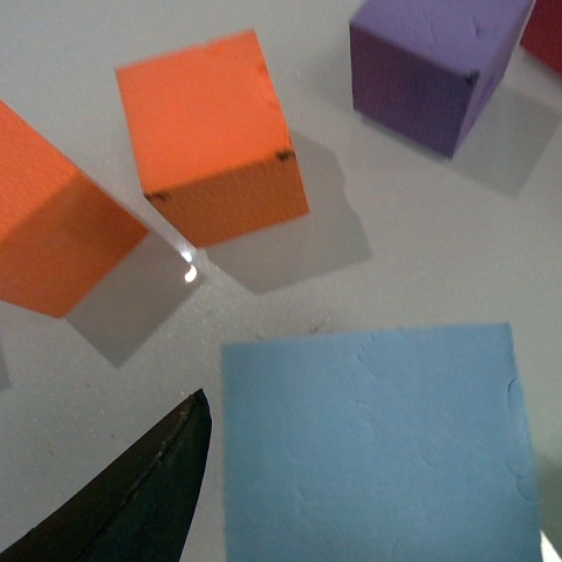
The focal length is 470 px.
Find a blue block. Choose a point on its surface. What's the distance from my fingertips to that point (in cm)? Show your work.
Where the fingertips would meet: pixel (386, 386), depth ≈ 10.2 cm
Blue block: pixel (377, 445), depth ≈ 8.9 cm
Forward = object depth - fingertip depth = 8.9 - 10.2 = -1.3 cm
Right of the fingertips ≈ -0.3 cm
Down from the fingertips ≈ 0.9 cm
Distance = √(forward² + right² + down²) = √((-1.3)² + (-0.3)² + 0.9²) = 1.6 cm
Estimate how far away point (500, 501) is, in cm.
8.5
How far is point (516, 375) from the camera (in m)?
0.091
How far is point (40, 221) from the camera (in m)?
0.173
